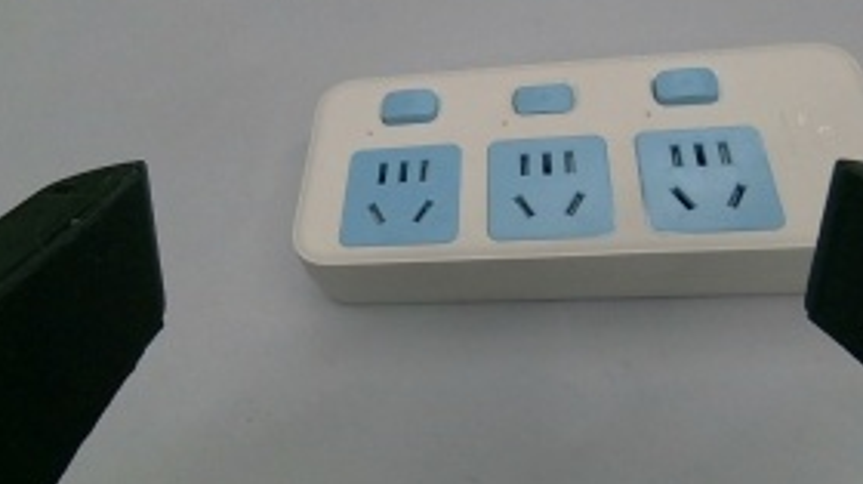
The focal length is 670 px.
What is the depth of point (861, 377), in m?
0.174
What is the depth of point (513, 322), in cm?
19.9
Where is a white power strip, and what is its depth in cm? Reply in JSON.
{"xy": [590, 171], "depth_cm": 18.9}
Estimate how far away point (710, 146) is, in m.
0.187
